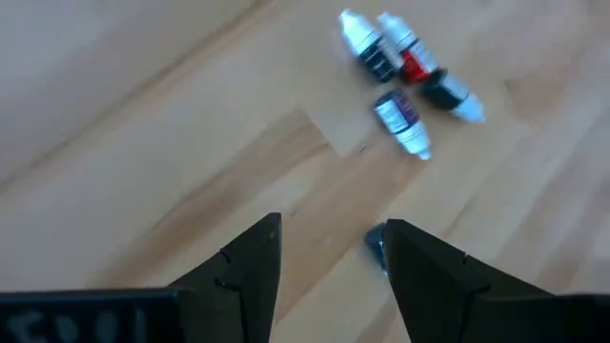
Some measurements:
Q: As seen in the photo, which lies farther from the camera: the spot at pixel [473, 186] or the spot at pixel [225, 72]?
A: spot at pixel [473, 186]
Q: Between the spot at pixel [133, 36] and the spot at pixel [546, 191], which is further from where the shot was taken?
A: spot at pixel [546, 191]
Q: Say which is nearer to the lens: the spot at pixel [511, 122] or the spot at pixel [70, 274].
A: spot at pixel [70, 274]
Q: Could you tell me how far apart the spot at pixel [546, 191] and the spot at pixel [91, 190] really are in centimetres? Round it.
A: 34
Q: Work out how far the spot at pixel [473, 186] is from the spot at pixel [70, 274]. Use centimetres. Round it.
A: 28
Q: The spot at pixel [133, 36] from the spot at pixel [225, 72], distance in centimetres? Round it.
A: 6
